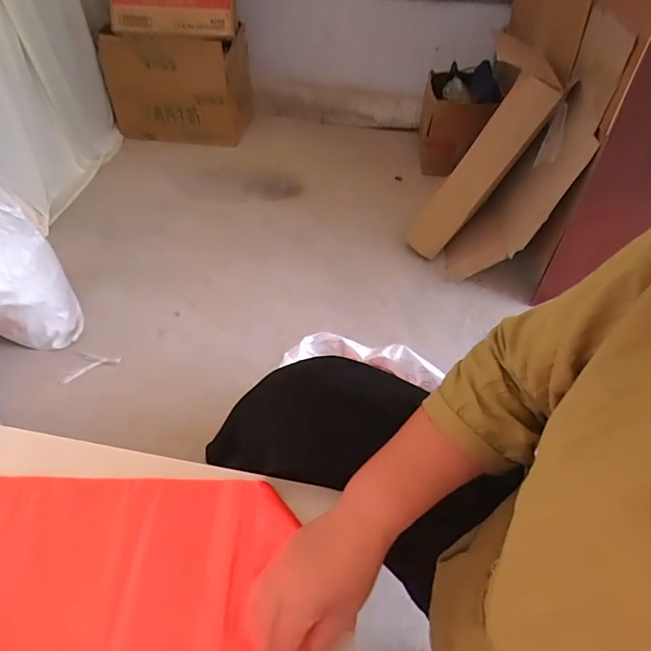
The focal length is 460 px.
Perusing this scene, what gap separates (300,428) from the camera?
0.60 metres

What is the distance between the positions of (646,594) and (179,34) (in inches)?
68.77

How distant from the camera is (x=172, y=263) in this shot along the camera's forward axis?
4.371 ft

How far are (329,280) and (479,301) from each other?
1.475 ft

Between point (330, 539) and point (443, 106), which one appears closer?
point (330, 539)

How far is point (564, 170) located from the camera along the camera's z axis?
107.7 centimetres

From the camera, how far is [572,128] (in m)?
1.04

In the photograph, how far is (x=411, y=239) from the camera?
55.12 inches

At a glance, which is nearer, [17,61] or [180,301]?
[180,301]

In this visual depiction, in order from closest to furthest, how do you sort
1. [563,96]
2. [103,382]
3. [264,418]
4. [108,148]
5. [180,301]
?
[264,418] → [563,96] → [103,382] → [180,301] → [108,148]

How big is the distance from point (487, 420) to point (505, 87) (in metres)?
1.44

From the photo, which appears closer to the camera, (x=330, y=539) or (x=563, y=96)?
(x=330, y=539)

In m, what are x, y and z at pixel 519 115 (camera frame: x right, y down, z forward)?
(0.460, -0.498, 1.083)

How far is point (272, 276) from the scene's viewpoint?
147.6 cm

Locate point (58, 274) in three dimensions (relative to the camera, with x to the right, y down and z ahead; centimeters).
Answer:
(-68.7, -13.1, 118.3)

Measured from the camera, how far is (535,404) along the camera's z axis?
1.318 ft

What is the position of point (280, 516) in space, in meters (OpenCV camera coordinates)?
(-0.046, 0.195, 0.474)

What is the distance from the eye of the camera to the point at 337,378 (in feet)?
1.91

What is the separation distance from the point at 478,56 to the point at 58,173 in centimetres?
154.1

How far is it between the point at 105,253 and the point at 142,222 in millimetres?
247

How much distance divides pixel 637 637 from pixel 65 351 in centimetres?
126.6

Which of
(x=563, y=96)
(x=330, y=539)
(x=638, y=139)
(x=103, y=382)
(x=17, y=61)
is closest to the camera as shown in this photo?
(x=330, y=539)

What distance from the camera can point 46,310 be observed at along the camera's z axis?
113.6 cm
